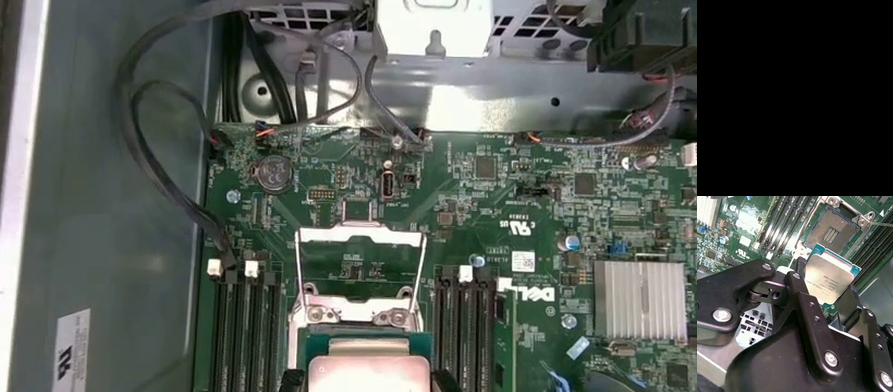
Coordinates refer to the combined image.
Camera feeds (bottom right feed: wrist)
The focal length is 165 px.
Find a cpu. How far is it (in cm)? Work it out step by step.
Position in the image: (830, 277)
Edges: (805, 265), (845, 289)
Size in pixels = √((845 − 805)² + (289 − 265)²) = 47 px
Actual size ≈ 4.3 cm
Distance from the camera = focal length × actual size / size in pixels = 165 × 4.3 / 47 = 15.1 cm
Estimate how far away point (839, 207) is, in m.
0.20
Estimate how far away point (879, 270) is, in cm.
24.5
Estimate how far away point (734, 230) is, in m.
0.21
